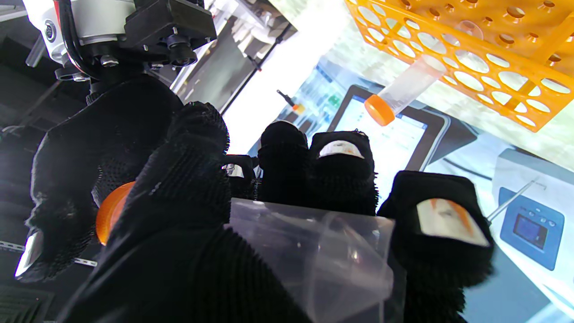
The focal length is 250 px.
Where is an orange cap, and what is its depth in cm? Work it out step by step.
Position in the image: (379, 110)
Edges: (367, 98), (390, 121)
Span in pixels = sqrt((390 - 367)**2 + (121 - 98)**2) = 33 px
Actual span ~ 3.3 cm
Depth = focal length * actual span / span in pixels = 250 * 3.3 / 33 = 25.0 cm
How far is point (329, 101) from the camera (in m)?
1.005
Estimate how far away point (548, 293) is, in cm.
40.3
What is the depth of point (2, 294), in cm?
201.2
